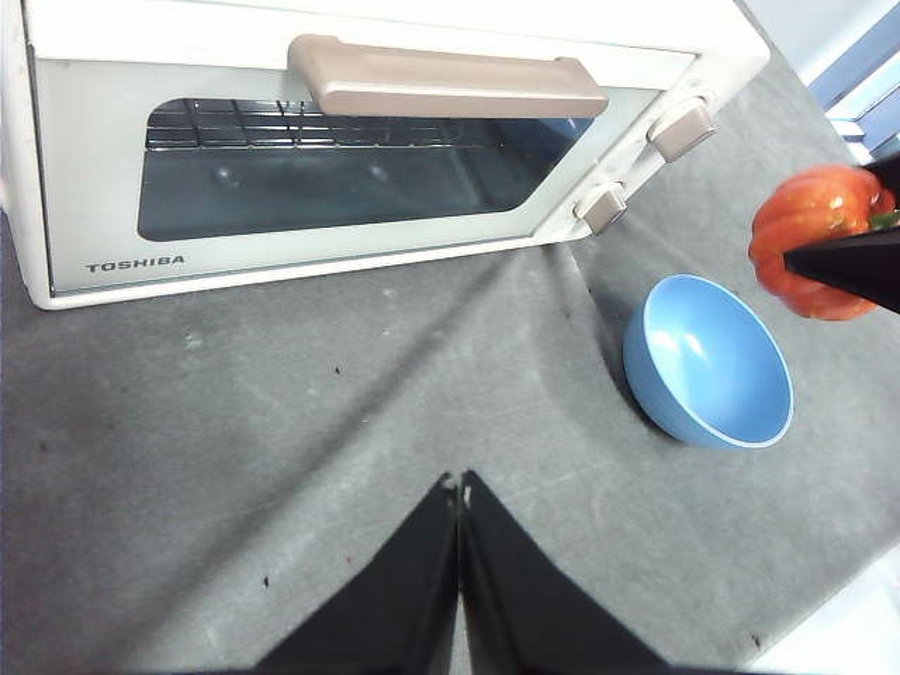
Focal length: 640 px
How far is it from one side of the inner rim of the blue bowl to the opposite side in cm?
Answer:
13
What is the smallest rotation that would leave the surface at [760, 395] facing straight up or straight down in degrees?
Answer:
64
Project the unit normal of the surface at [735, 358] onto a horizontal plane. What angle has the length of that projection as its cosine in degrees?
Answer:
30
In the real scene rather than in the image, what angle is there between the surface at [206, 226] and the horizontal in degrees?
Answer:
88
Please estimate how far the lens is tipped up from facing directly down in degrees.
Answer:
39
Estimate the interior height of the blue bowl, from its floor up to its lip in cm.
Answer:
5
